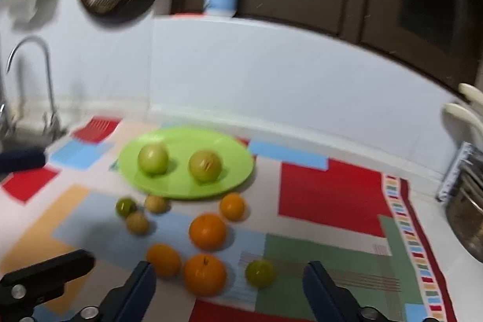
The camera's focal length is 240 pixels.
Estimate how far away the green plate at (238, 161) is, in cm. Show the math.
Real size: about 22.2 cm
Edges: (117, 163), (255, 163)
Apparent size = 255 - 117 = 138 px
Distance = focal length * real size / apparent size = 240 * 22.2 / 138 = 38.6 cm
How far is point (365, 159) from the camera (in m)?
0.444
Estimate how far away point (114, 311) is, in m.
0.070
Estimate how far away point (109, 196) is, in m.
0.315
